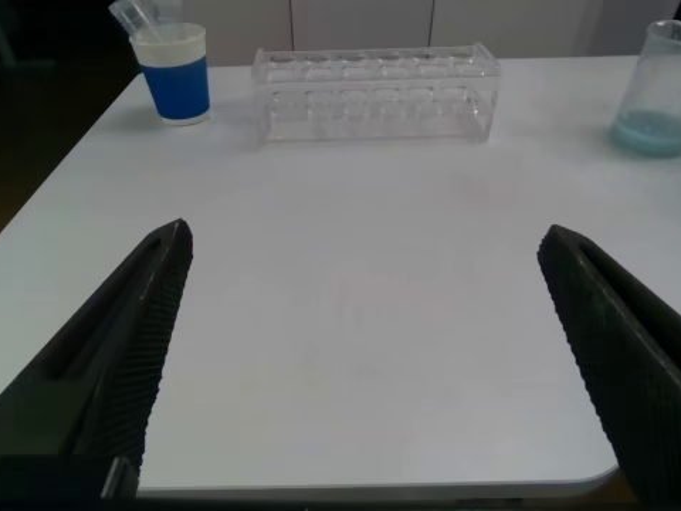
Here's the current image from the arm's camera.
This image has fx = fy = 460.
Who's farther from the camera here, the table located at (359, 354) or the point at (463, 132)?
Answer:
The point at (463, 132).
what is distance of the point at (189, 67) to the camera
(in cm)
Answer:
46.8 cm.
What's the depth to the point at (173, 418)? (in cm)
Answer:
24.0 cm.
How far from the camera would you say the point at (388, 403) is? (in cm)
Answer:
24.7 cm.
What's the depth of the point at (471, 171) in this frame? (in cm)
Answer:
42.9 cm.
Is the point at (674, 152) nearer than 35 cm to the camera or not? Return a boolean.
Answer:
False
